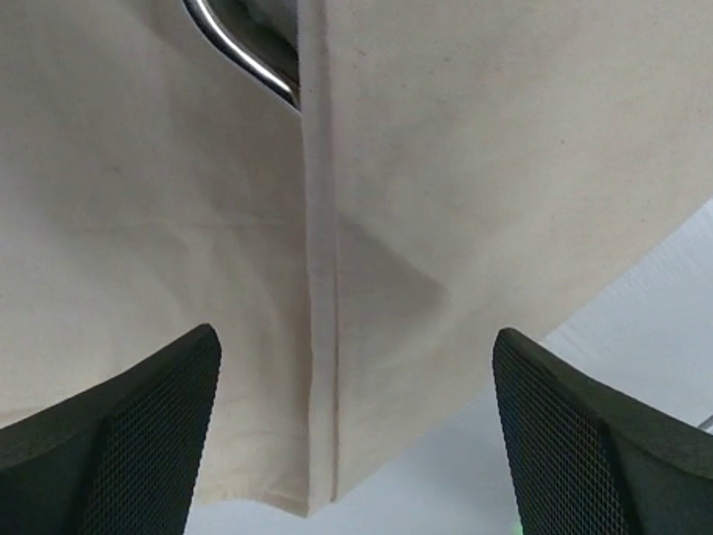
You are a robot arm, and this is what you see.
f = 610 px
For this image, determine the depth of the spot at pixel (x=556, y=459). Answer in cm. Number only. 10.8
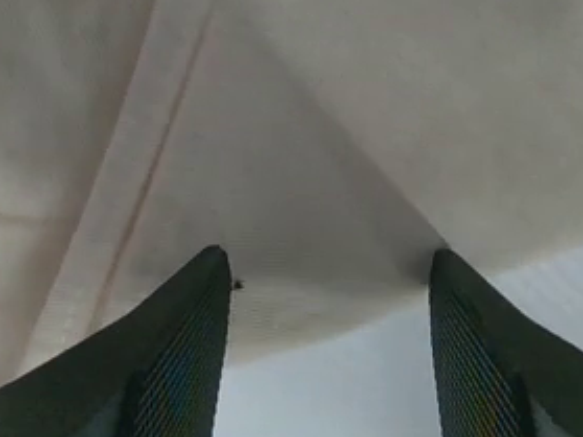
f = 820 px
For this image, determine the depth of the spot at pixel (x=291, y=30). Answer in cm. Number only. 14.2
